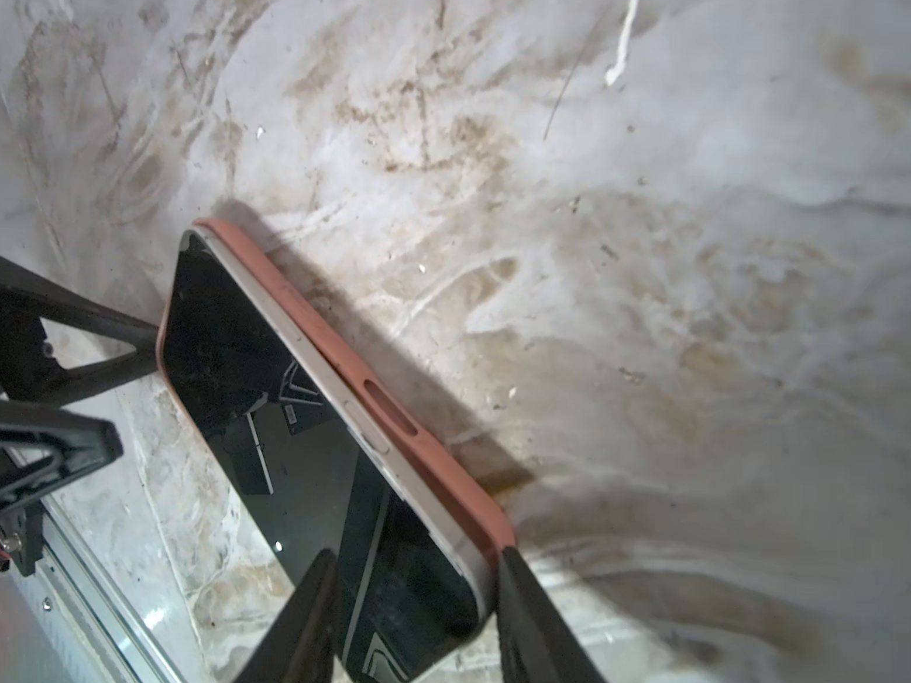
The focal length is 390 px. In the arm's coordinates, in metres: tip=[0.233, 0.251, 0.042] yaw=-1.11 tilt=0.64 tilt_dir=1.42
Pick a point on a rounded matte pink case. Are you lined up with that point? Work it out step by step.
Rounded matte pink case: at (429, 464)
Where the gripper would land if lowered straight down: (423, 558)
Gap right in the picture ≈ -0.003 m
Gap up in the picture ≈ 0.019 m
Picture right, in the arm's axes = (cos(yaw), sin(yaw)) = (cos(-1.11), sin(-1.11)) = (0.445, -0.896)
Picture up, in the arm's axes = (-sin(yaw), cos(yaw)) = (0.896, 0.445)
Move = gap right * picture right + gap up * picture up = -0.003 * (0.445, -0.896) + 0.019 * (0.896, 0.445) = (0.016, 0.011) m
Goal = tip + move = (0.233, 0.251) + (0.016, 0.011) = (0.249, 0.262) m
Length of the move = sqrt(0.016^2 + 0.011^2) = 0.019 m
Lined up (within 0.02 m)? 0.019 < 0.02, so yes
